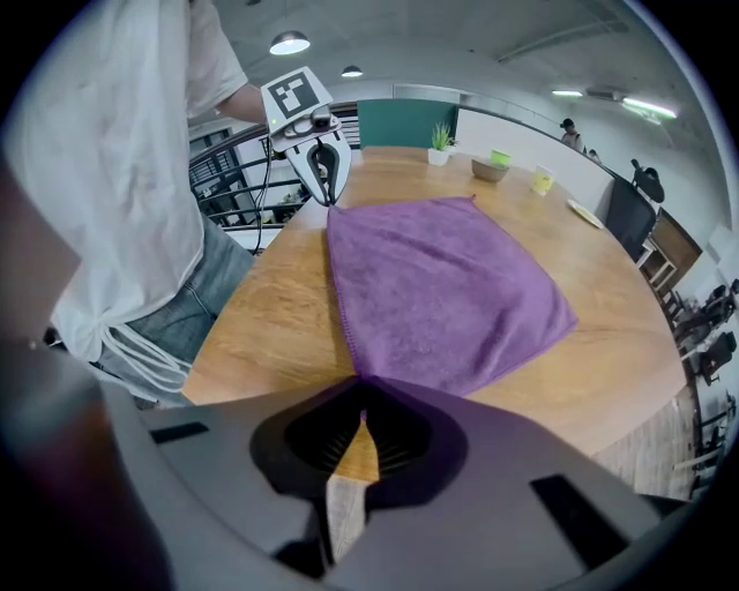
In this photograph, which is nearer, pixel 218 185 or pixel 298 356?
pixel 298 356

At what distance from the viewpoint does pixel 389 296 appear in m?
0.173

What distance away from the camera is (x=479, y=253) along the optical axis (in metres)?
0.207

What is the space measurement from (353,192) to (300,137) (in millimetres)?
158

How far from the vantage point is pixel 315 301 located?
177mm

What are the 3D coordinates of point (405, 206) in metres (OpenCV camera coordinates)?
(0.068, -0.151, 0.285)

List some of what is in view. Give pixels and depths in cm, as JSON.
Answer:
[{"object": "towel", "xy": [438, 287], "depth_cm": 17.6}]

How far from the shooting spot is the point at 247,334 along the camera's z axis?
0.515ft

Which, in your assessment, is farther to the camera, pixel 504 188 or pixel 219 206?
pixel 219 206

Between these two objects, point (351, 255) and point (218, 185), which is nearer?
point (351, 255)

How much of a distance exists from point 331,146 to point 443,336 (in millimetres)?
294

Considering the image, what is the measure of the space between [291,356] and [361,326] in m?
0.069

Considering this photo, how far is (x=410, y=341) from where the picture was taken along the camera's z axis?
0.144 meters

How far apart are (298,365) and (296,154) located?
0.905 feet

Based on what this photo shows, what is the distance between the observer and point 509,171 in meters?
0.490

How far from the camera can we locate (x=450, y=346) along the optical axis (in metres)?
0.138

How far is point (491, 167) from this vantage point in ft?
1.116

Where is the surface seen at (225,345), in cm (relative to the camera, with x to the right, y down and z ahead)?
(-14.8, 5.7, 14.9)
